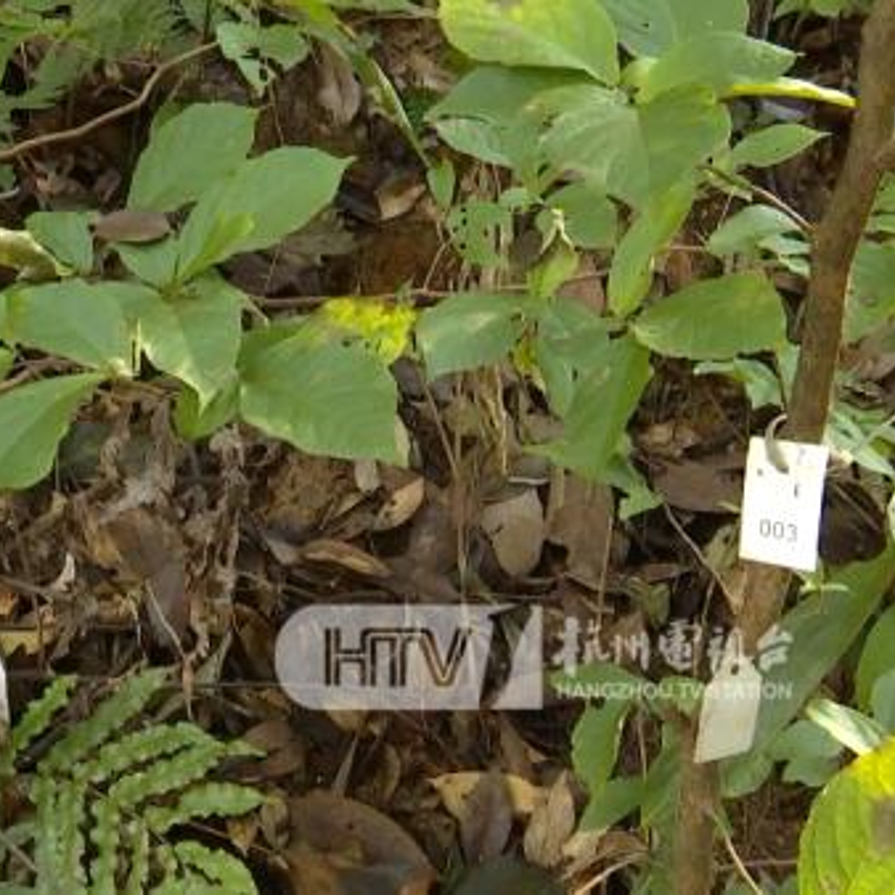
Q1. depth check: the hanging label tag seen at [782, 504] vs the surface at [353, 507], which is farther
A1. The surface at [353, 507].

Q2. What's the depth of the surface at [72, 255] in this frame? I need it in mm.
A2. Somewhere near 1194 millimeters.

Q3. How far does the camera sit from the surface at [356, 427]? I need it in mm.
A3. Depth: 1131 millimeters.

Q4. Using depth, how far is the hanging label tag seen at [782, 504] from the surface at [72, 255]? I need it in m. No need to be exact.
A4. Around 0.36 meters.

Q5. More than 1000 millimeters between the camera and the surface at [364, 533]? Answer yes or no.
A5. Yes

